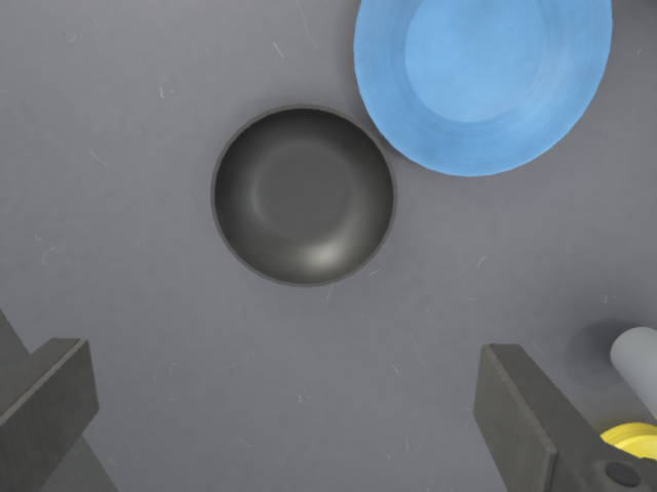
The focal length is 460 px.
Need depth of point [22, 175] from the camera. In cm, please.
36.1

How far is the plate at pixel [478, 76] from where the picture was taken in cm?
34.4

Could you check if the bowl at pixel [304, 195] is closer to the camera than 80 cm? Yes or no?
Yes.

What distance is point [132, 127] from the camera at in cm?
35.2

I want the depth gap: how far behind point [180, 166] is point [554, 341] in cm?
5.7

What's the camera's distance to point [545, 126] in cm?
34.4

